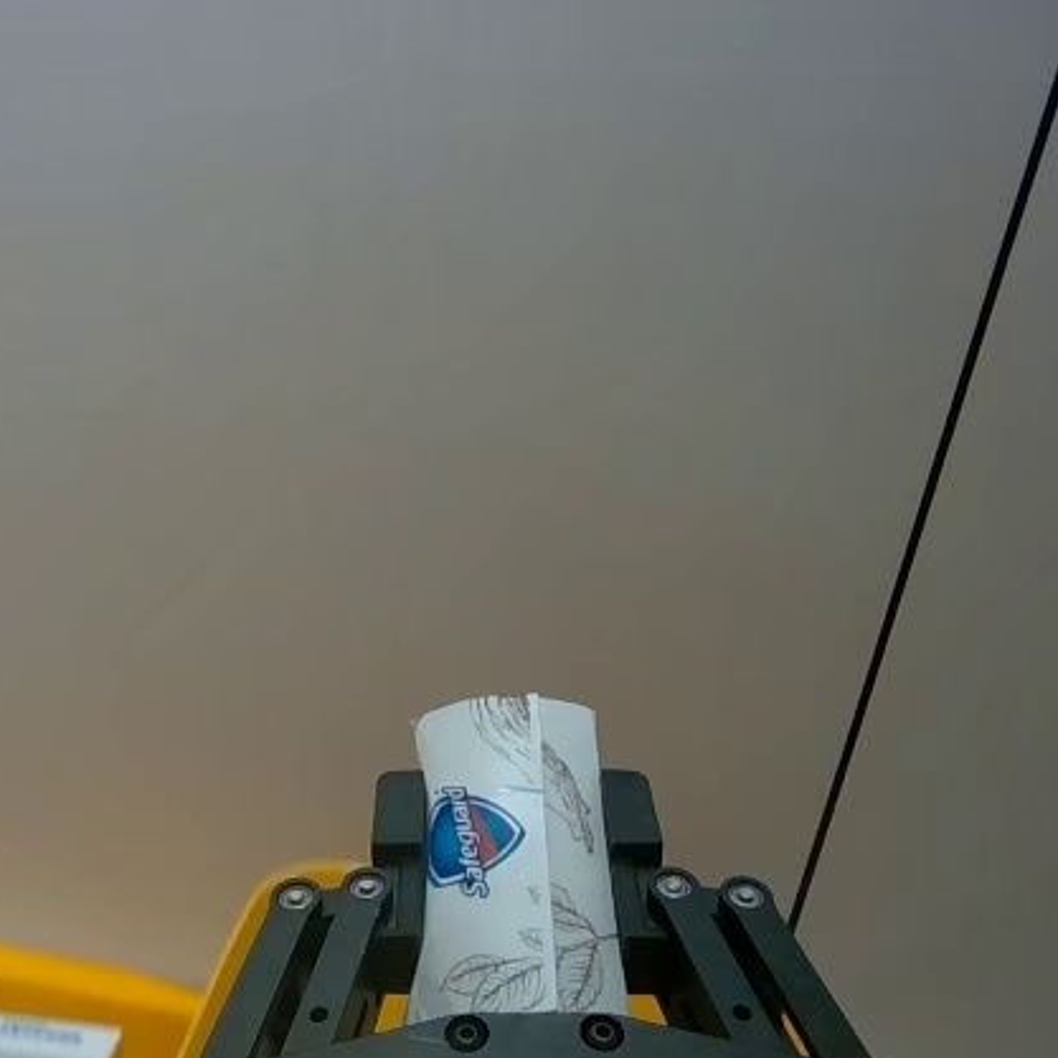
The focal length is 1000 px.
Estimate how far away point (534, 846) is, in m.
0.152
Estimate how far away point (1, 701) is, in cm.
43.8
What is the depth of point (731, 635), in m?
0.401
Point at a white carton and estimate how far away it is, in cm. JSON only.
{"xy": [498, 876], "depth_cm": 15.0}
